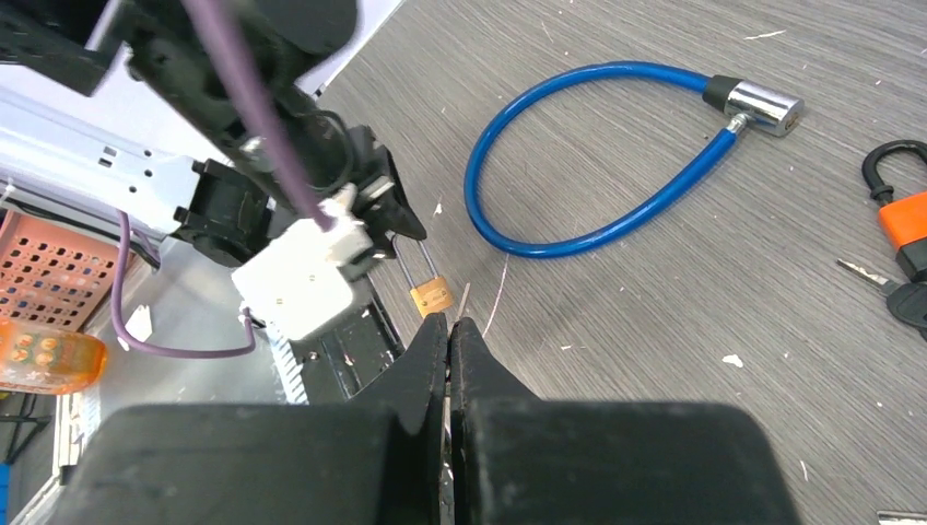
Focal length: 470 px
Question: how far is the brass padlock away from the gripper tips
I need it in m.
Answer: Distance is 0.235 meters.

Question: how far is the key near [905, 295] away from the gripper tips
I need it in m.
Answer: Distance is 0.256 meters.

